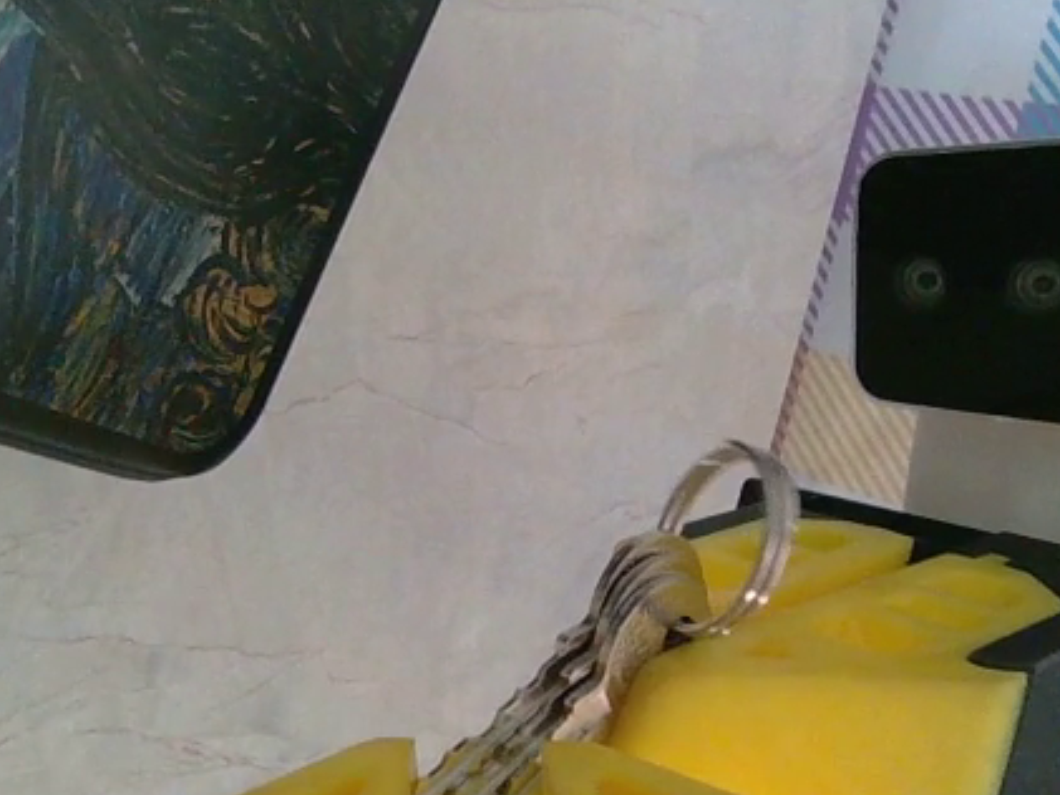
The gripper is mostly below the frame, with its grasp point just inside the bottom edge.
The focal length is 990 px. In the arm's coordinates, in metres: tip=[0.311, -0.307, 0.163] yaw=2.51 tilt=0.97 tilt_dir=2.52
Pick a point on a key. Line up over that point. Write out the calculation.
Key: at (527, 730)
Where the gripper would land: (482, 792)
Gap right in the image ~ 0.005 m
Gap up in the image ~ 0.005 m
Image right, in the arm's axes = (cos(yaw), sin(yaw)) = (cos(2.51), sin(2.51)) = (-0.807, 0.590)
Image up, in the arm's axes = (-sin(yaw), cos(yaw)) = (-0.590, -0.807)
Move = gap right * image right + gap up * image up = 0.005 * (-0.807, 0.590) + 0.005 * (-0.590, -0.807) = (-0.007, -0.001) m
Target = tip + move = (0.311, -0.307) + (-0.007, -0.001) = (0.304, -0.308) m
Length of the move = sqrt((-0.007)**2 + (-0.001)**2) = 0.007 m
Already lined up (within 0.02 m)? 0.007 < 0.02, so yes
